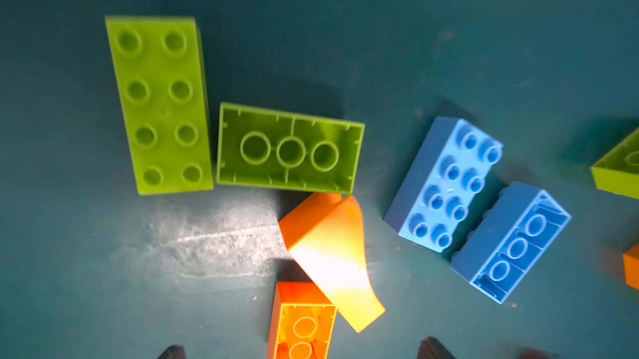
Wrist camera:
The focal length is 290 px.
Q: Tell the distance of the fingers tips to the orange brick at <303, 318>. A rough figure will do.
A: Approximately 7 cm
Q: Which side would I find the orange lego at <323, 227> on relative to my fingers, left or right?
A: Right
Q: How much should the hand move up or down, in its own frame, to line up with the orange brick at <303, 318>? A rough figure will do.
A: 5 cm down
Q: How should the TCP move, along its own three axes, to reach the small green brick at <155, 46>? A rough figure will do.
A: 5 cm to the left, 8 cm up and 6 cm forward
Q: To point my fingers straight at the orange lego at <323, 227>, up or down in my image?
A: Up
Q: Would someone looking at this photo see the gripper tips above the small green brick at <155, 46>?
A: No
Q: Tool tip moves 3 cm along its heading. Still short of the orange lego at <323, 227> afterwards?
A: Yes
